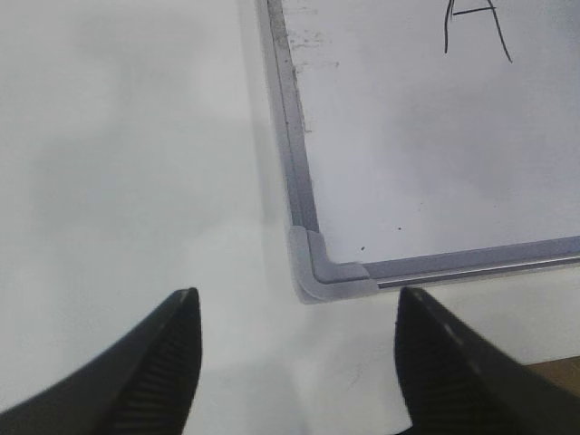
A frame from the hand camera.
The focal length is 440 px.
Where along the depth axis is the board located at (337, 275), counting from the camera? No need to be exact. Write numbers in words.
Twenty-seven centimetres
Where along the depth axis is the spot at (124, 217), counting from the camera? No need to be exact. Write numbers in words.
Twenty-nine centimetres
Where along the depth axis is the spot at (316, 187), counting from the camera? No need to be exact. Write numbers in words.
Twenty-nine centimetres
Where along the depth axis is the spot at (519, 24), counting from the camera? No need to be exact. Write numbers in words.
Thirty-four centimetres
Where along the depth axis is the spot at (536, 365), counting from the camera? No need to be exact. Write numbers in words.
Twenty-seven centimetres
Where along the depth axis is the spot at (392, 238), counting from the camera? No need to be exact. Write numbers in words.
Twenty-eight centimetres
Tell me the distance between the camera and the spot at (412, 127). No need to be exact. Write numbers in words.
Thirty-one centimetres
